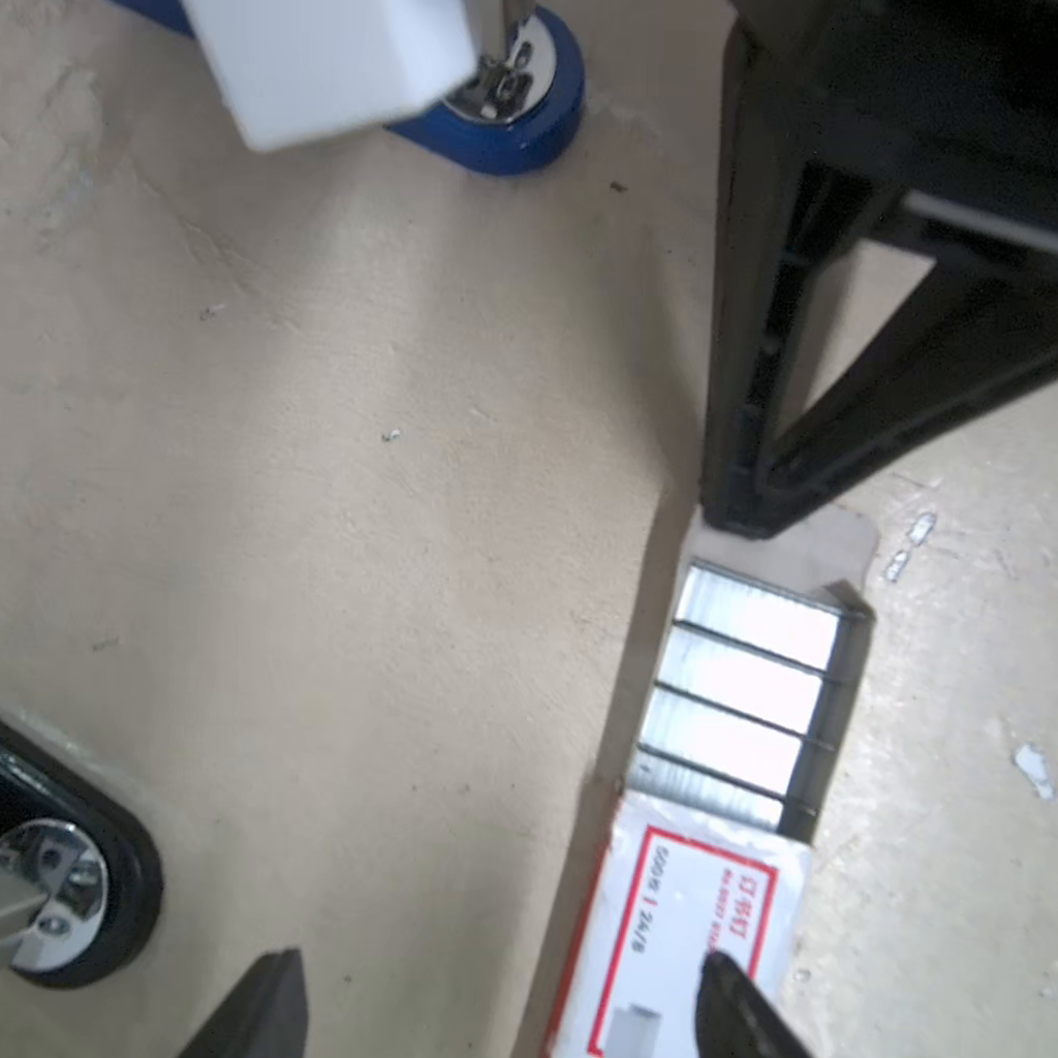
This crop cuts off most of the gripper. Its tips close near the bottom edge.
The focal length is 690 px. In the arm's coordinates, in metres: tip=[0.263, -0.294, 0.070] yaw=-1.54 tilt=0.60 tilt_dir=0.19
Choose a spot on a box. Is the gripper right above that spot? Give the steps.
Box: at (699, 882)
Going straight down, the gripper lands at: (512, 886)
Offset right in the image ≈ 0.039 m
Offset up in the image ≈ 0.003 m
Image right, in the arm's axes = (cos(yaw), sin(yaw)) = (cos(-1.54), sin(-1.54)) = (0.031, -1.000)
Image up, in the arm's axes = (-sin(yaw), cos(yaw)) = (1.000, 0.031)
Move = offset right × image right + offset up × image up = 0.039 × (0.031, -1.000) + 0.003 × (1.000, 0.031) = (0.004, -0.039) m
Goal = tip + move = (0.263, -0.294) + (0.004, -0.039) = (0.267, -0.333) m
Distance to move = √(0.004² + (-0.039)²) = 0.039 m
Lined up (within 0.02 m)? 0.039 ≥ 0.02, so no
